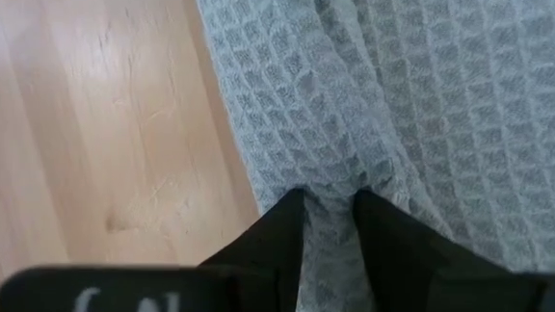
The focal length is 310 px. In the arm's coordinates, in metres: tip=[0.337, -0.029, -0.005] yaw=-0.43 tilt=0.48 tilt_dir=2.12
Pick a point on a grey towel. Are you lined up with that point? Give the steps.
Grey towel: pixel (421, 91)
Going straight down, the gripper lands at: (335, 212)
Error right in the image ≈ 0.027 m
Error up in the image ≈ 0.041 m
Image right, in the arm's axes = (cos(yaw), sin(yaw)) = (cos(-0.43), sin(-0.43)) = (0.909, -0.417)
Image up, in the arm's axes = (-sin(yaw), cos(yaw)) = (0.417, 0.909)
Move = error right * image right + error up * image up = 0.027 * (0.909, -0.417) + 0.041 * (0.417, 0.909) = (0.042, 0.026) m
Target = tip + move = (0.337, -0.029) + (0.042, 0.026) = (0.379, -0.003) m
Distance to move = sqrt(0.042^2 + 0.026^2) = 0.049 m
Lined up (within 0.02 m)? 0.049 >= 0.02, so no
